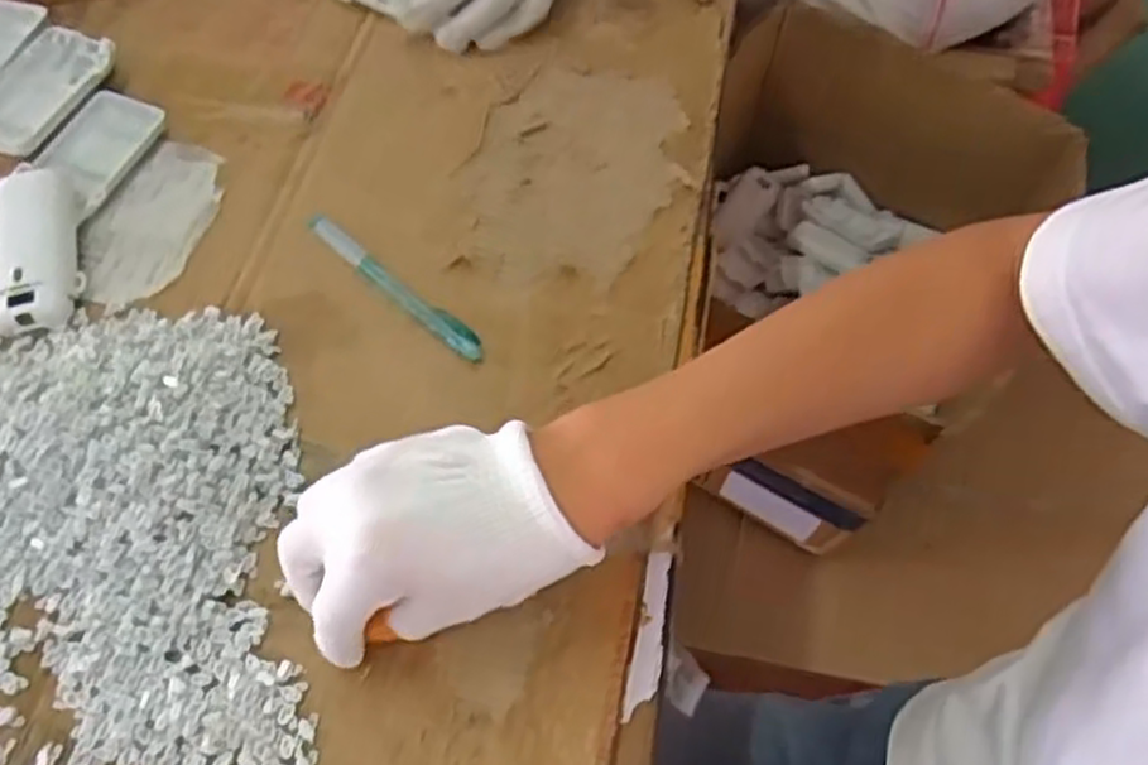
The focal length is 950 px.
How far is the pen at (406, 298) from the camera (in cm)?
49.7
